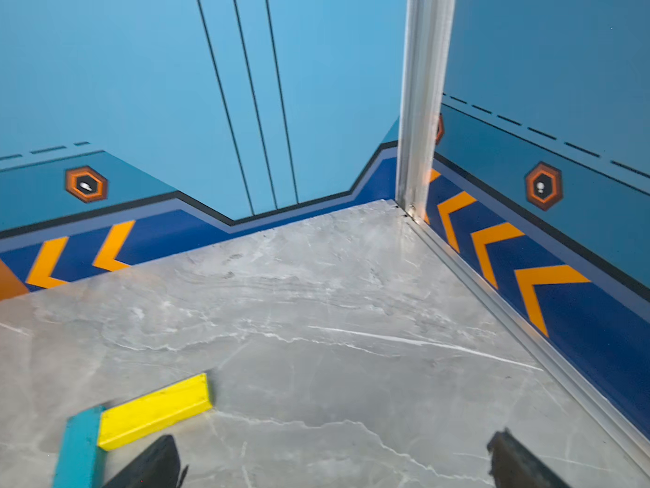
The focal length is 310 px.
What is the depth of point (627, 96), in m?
0.247
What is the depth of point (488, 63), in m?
0.358
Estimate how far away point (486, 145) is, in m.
0.390
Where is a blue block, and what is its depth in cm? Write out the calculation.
Pixel: (76, 478)
Edges: (56, 465), (102, 476)
Size in the image = √((102 - 56)² + (476 - 465)²) = 47 px
Physical size ≈ 3.8 cm
Distance = focal length · physical size / size in the image = 310 · 3.8 / 47 = 25.1 cm
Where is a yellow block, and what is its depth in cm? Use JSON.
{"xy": [157, 410], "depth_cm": 27.7}
